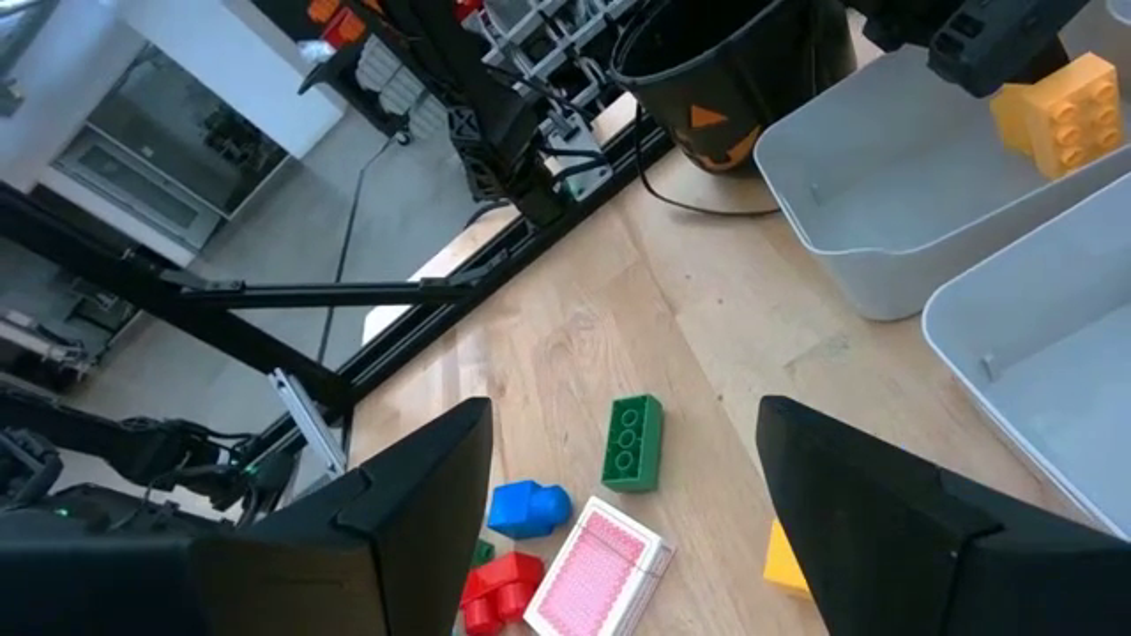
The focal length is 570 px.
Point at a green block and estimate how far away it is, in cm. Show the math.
Location: (630, 474)
Edge pixels: (628, 492), (640, 396)
Size in pixels = sqrt((640 - 628)^2 + (492 - 396)^2) = 97 px
Actual size ≈ 6.9 cm
Distance from the camera = focal length * actual size / size in pixels = 570 * 6.9 / 97 = 40.5 cm
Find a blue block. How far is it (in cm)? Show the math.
Location: (532, 506)
Edge pixels: (530, 481), (530, 537)
Size in pixels = 537 - 481 = 56 px
Actual size ≈ 4.1 cm
Distance from the camera = focal length * actual size / size in pixels = 570 * 4.1 / 56 = 41.7 cm
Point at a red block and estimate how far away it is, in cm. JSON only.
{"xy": [500, 585], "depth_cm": 38.4}
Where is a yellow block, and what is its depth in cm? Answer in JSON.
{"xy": [783, 575], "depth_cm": 27.4}
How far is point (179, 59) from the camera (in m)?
4.57
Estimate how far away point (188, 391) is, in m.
3.89
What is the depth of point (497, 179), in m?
0.58
